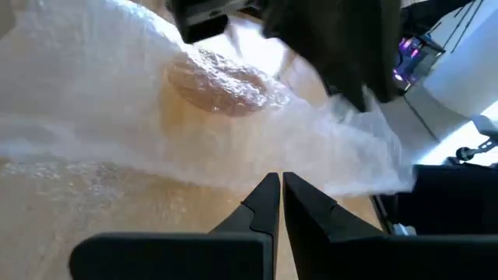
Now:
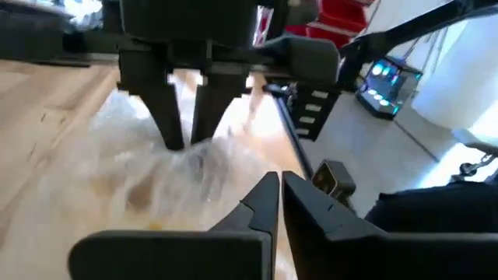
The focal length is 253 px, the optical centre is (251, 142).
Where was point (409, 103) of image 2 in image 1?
[422, 82]
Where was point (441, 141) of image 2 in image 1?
[445, 124]
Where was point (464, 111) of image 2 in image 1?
[475, 96]
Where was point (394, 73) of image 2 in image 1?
[415, 47]
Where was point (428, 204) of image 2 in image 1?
[435, 181]
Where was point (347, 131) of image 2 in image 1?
hidden
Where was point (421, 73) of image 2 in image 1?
[442, 51]
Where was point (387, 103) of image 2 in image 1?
[401, 77]
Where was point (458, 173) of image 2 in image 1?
[455, 155]
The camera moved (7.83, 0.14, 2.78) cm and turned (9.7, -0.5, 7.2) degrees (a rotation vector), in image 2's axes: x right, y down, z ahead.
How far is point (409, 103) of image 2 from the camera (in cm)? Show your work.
Same point in image 1: (422, 82)
Lens distortion: small
Corrected for the turn = (422, 82) rotated by (-9.7, 0.5, -7.2) degrees = (414, 105)
Disparity in x = 414 - 409 = 5 px, too small to triangulate
Depth by eye ≈ 303.0 cm
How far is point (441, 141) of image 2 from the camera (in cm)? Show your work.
Same point in image 1: (445, 124)
Lens distortion: small
Corrected for the turn = (445, 124) rotated by (-9.7, 0.5, -7.2) degrees = (446, 142)
Disparity in x = 446 - 441 = 5 px, too small to triangulate
Depth by eye ≈ 246.1 cm
